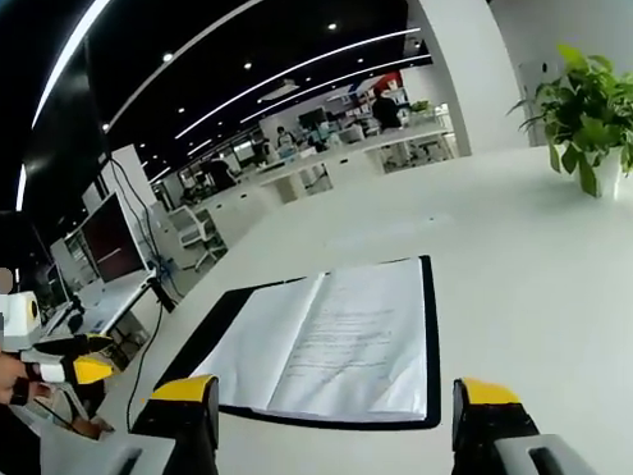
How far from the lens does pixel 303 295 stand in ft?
1.58

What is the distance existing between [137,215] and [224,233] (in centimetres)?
200.1

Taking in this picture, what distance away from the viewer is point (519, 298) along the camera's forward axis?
27.7 cm

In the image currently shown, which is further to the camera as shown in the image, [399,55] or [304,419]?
[399,55]

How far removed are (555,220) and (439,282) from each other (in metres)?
0.30

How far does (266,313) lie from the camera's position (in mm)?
485

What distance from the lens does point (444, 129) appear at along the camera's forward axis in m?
2.13

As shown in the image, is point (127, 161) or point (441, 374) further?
point (127, 161)

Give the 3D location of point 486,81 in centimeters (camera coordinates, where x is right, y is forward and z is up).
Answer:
(162.6, 194.9, 160.3)

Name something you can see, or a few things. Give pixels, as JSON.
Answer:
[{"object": "potted plant", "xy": [587, 106]}]

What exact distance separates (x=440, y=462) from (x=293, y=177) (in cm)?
355.1

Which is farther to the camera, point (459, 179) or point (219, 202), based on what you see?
point (219, 202)

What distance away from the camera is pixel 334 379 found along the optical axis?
282 mm

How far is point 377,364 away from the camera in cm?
27.8

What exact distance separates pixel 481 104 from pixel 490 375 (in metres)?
2.79

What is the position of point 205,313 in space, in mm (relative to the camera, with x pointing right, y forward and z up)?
(-271, 597, -176)

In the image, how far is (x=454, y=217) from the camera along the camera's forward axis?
0.56m

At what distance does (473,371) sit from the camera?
0.735 feet
